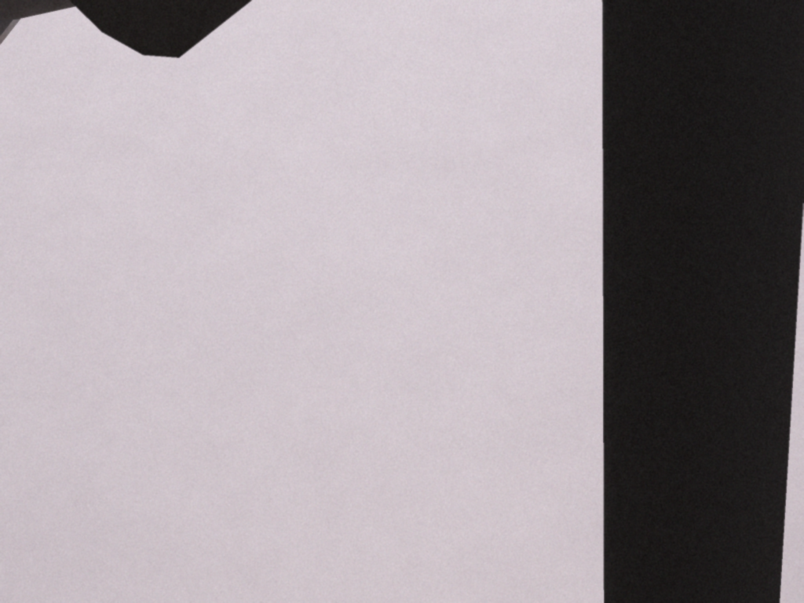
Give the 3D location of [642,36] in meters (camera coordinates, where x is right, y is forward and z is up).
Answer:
(0.066, 0.874, 0.072)

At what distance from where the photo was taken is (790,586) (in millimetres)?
2230

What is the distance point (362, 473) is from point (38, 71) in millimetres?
523

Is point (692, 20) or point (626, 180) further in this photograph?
point (626, 180)

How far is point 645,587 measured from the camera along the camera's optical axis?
103.9 centimetres

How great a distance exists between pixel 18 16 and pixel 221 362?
132.7 cm

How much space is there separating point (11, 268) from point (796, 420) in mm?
617

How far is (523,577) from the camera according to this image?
224.5 centimetres

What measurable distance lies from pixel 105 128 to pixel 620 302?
65.47 inches

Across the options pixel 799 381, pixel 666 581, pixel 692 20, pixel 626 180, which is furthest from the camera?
pixel 799 381

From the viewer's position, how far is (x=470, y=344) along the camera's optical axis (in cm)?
240.3

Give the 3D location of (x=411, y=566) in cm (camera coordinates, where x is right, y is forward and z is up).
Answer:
(0.6, 225.6, -18.7)

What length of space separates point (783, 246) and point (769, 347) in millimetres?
39

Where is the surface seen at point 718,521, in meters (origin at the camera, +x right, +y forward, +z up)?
(0.100, 1.009, -0.069)

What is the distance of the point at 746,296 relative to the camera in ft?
3.079

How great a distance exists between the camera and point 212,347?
2412 millimetres

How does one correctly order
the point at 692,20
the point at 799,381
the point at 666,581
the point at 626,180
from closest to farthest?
the point at 692,20
the point at 626,180
the point at 666,581
the point at 799,381

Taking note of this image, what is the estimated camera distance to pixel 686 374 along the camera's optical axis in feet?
3.149

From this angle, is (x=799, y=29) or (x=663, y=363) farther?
(x=663, y=363)

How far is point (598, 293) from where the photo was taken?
2.435 meters

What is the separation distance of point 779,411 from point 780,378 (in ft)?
0.048

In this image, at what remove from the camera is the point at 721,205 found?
0.909 metres
